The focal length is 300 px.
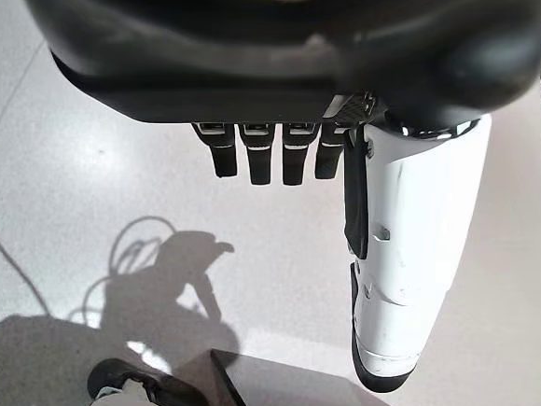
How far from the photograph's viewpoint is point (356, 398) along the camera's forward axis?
1.839 ft

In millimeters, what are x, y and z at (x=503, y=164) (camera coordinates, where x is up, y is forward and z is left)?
(115, 889, -699)

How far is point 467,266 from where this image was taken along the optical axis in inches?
29.15

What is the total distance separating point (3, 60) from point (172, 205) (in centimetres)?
36.2

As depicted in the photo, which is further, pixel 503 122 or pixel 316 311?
pixel 503 122

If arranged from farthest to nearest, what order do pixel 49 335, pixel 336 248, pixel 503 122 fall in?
pixel 503 122
pixel 336 248
pixel 49 335

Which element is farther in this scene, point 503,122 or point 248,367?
point 503,122

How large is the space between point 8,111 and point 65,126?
0.268ft

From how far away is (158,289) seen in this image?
0.500 metres

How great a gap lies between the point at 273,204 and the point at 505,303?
25.85 inches

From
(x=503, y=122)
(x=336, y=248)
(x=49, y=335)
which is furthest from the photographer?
(x=503, y=122)

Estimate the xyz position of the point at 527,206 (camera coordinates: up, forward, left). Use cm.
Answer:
(-1.1, 87.8, -76.5)

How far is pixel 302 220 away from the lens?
61.9cm

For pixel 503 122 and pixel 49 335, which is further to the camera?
pixel 503 122

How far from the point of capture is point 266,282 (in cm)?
56.2

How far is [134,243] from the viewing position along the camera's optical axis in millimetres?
507

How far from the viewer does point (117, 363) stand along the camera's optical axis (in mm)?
449

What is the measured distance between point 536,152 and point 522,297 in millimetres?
503

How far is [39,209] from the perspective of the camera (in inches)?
18.78

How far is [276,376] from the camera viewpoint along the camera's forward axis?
0.523 metres

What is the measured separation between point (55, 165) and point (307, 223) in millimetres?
452

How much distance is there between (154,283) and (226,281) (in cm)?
11.8

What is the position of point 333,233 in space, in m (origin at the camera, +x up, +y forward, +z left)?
(-0.065, 0.634, -0.132)
